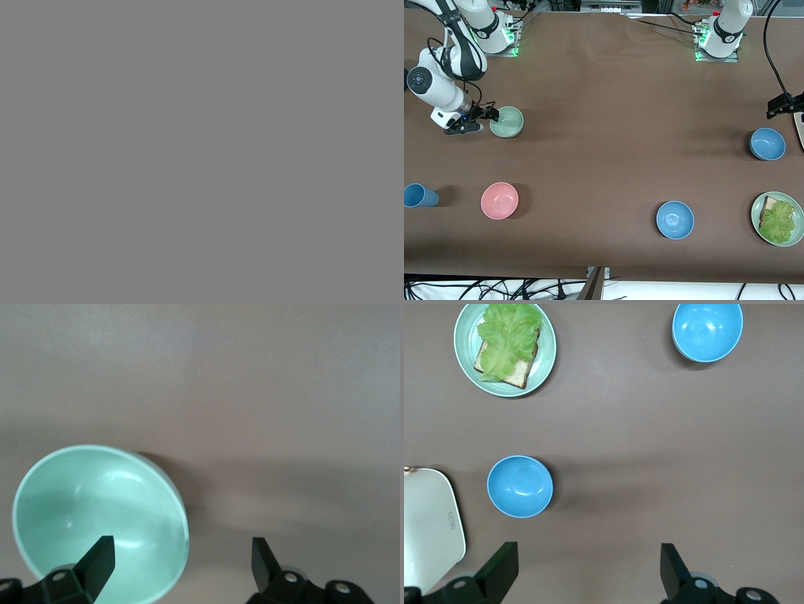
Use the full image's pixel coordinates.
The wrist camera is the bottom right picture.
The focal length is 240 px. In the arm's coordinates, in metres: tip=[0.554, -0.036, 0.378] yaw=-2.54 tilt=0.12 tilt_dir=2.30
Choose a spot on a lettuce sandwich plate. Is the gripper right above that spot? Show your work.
Lettuce sandwich plate: at (504, 349)
Spot straight below the gripper: (598, 449)
Offset right in the image ~ -0.176 m
Offset up in the image ~ 0.208 m
Image right, in the arm's axes = (cos(yaw), sin(yaw)) = (cos(-2.54), sin(-2.54)) = (-0.824, -0.566)
Image up, in the arm's axes = (-sin(yaw), cos(yaw)) = (0.566, -0.824)
Move = offset right * image right + offset up * image up = -0.176 * (-0.824, -0.566) + 0.208 * (0.566, -0.824) = (0.263, -0.072) m
New position = tip + move = (0.554, -0.036) + (0.263, -0.072) = (0.817, -0.108) m
Distance to move = sqrt(0.263**2 + (-0.072)**2) = 0.273 m
Lined up (within 0.02 m)? 0.273 >= 0.02, so no
